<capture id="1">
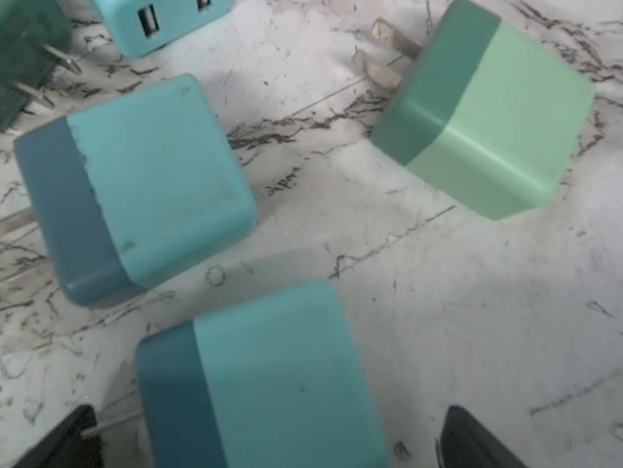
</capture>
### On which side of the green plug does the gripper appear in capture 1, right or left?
left

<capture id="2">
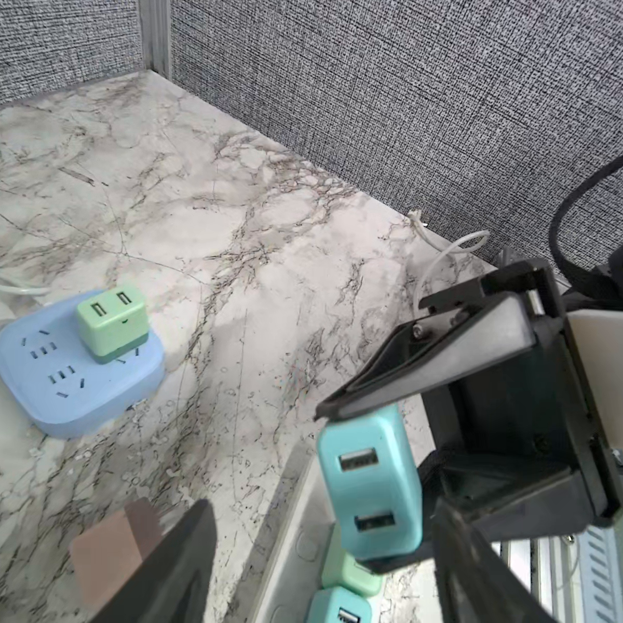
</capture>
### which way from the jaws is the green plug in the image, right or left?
left

